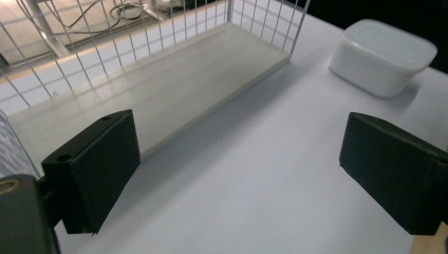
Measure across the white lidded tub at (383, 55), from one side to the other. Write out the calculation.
Physical span ≈ 12.0 cm
Opposite edges: (367, 91), (397, 27)
Span in the image = √((397 − 367)² + (91 − 27)²) = 71 px
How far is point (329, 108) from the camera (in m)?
0.344
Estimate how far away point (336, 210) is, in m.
0.244
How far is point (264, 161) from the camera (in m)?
0.275
